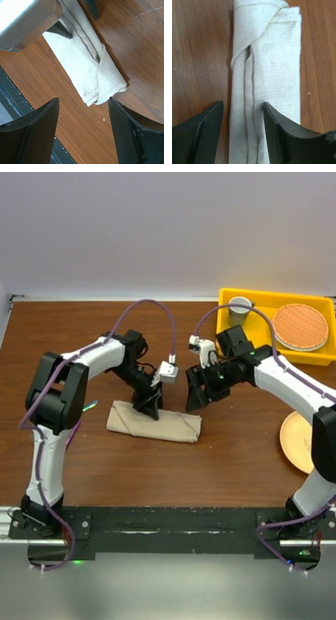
The lateral offset of the napkin at (275, 68) from the gripper fingertips is 0.04 meters right.
The napkin at (275, 68) lies ahead of the gripper tips, along the gripper axis, by 0.03 meters.
